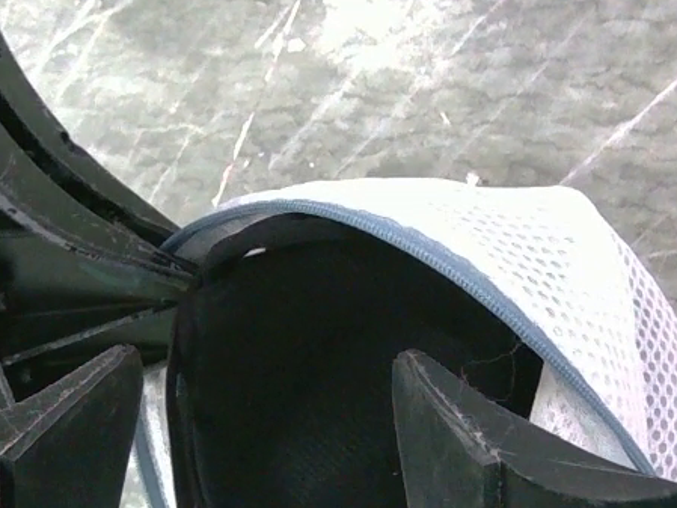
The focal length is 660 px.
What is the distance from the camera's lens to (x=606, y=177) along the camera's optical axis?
0.250 meters

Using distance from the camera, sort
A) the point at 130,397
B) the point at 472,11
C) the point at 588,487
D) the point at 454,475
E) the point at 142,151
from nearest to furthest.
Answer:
the point at 588,487 < the point at 454,475 < the point at 130,397 < the point at 472,11 < the point at 142,151

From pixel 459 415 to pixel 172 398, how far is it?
0.109 m

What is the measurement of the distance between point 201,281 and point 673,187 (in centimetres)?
17.0

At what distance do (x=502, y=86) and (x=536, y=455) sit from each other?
0.214m

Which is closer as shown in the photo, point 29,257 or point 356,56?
point 29,257

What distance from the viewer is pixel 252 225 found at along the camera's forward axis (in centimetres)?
18.1

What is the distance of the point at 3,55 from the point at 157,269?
0.064 metres

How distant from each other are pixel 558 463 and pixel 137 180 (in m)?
0.309

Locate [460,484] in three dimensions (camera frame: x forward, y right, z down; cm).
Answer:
(9.1, 1.7, 3.2)

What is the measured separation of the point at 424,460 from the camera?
4.49 inches

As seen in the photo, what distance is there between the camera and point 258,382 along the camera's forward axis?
19.2cm

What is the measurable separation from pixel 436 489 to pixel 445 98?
20.5 cm

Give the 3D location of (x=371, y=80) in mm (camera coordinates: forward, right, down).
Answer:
(297, 14, -77)

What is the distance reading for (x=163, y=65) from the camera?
1.156 feet

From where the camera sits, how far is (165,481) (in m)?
0.189

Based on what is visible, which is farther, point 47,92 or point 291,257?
point 47,92

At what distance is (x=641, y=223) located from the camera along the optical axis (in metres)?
0.243

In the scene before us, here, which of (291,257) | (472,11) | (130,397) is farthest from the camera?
(472,11)

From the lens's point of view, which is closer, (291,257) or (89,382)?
(89,382)

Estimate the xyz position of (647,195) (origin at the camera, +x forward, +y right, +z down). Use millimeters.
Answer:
(243, 110, -21)

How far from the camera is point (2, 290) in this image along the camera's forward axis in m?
0.161

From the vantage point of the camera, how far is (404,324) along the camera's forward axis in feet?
0.639
